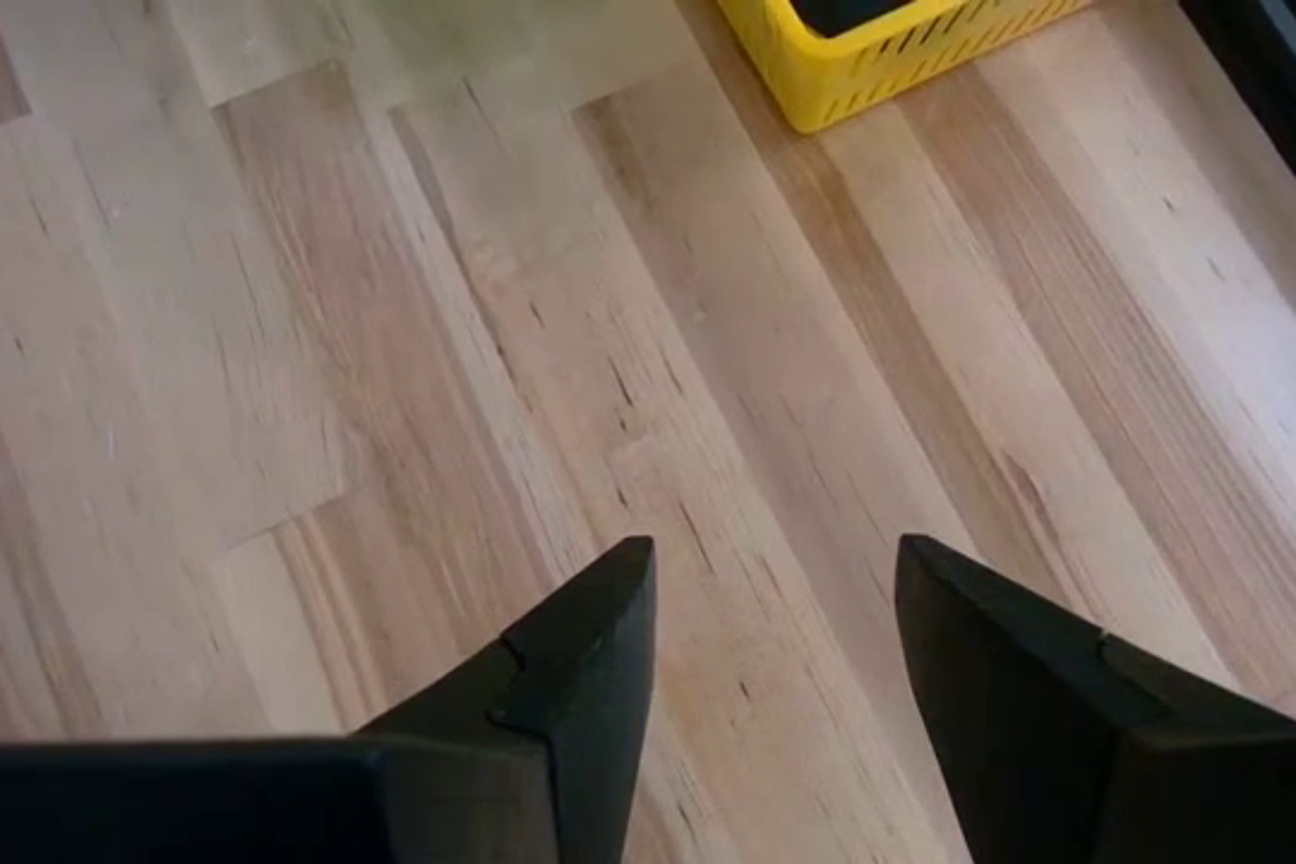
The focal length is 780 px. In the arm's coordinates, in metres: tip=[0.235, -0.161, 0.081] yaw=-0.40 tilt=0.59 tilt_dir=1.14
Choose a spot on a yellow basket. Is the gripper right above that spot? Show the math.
Yellow basket: at (951, 39)
Spot straight below the gripper: (749, 591)
Gap right in the picture ≈ 0.052 m
Gap up in the picture ≈ 0.140 m
Picture right, in the arm's axes = (cos(yaw), sin(yaw)) = (cos(-0.40), sin(-0.40)) = (0.921, -0.389)
Picture up, in the arm's axes = (-sin(yaw), cos(yaw)) = (0.389, 0.921)
Move = gap right · picture right + gap up · picture up = 0.052 · (0.921, -0.389) + 0.140 · (0.389, 0.921) = (0.102, 0.109) m
New position = tip + move = (0.235, -0.161) + (0.102, 0.109) = (0.337, -0.052) m
Distance to move = √(0.102² + 0.109²) = 0.149 m
Lined up (within 0.02 m)? 0.149 ≥ 0.02, so no
